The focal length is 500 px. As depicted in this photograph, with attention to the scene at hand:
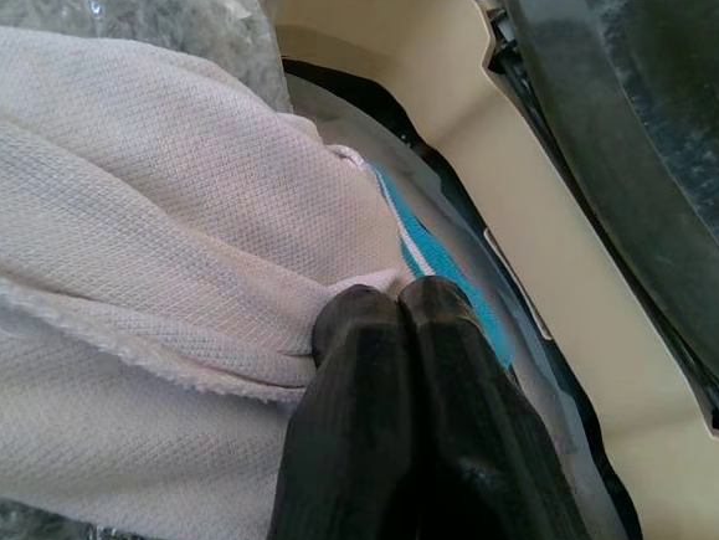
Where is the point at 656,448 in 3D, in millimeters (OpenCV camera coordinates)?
(206, 124, 350)

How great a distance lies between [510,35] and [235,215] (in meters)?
0.348

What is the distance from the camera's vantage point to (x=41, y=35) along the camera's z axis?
0.298 ft

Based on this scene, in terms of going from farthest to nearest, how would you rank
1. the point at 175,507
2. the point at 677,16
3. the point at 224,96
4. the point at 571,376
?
the point at 571,376
the point at 677,16
the point at 224,96
the point at 175,507

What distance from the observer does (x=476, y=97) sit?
37.5 centimetres

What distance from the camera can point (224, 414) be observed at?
0.266 ft

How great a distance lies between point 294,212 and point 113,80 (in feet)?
0.135

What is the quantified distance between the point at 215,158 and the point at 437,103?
0.323 meters

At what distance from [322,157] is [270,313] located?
37 millimetres

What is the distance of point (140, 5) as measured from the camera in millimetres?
114

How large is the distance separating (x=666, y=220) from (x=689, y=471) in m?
0.167

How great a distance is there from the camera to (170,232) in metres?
0.085

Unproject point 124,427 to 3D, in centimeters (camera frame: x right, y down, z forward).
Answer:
(-3.4, 2.3, 7.3)

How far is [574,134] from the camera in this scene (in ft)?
1.129

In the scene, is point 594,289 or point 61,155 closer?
point 61,155

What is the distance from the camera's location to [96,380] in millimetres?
74

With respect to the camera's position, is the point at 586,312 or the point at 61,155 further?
the point at 586,312

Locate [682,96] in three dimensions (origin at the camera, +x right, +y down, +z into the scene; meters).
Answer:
(0.213, -0.115, 0.333)

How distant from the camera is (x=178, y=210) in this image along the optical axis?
92 mm

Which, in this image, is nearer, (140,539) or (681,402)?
(140,539)

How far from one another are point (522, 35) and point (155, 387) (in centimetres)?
36.1

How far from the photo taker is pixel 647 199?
0.330 m

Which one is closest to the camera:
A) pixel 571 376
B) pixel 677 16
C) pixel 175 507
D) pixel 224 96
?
pixel 175 507
